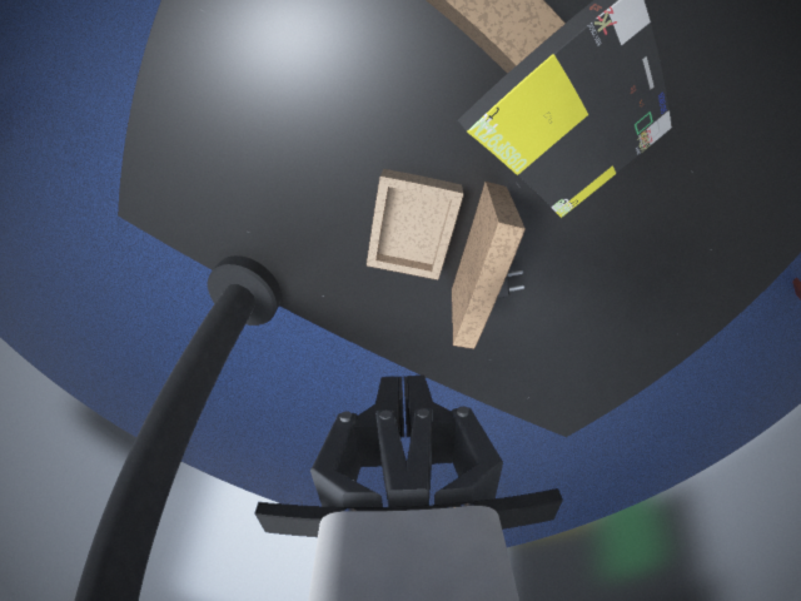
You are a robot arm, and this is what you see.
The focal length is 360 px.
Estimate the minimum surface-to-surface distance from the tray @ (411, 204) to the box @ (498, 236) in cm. 1.9 cm
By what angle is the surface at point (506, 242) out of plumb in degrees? 90°
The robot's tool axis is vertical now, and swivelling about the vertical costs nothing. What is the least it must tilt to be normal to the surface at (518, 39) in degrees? 0°
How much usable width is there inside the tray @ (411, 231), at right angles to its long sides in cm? 5.4 cm
